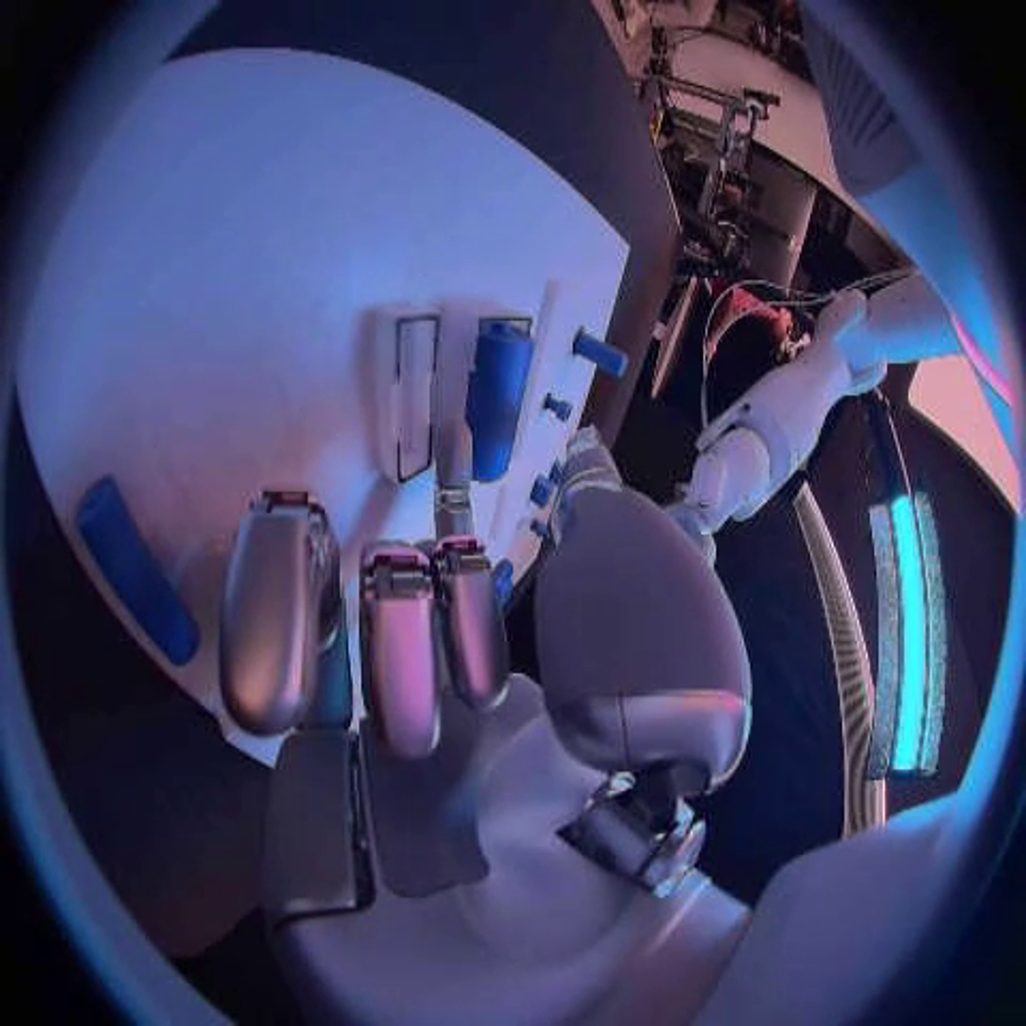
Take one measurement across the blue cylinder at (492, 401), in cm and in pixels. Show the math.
Real span ≈ 2.4 cm
Endpoints: (468, 396), (520, 407)
Apparent span = √((520 − 468)² + (407 − 396)²) = 53 px
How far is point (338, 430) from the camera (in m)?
0.09
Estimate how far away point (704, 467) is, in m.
0.30
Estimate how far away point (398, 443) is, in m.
0.11
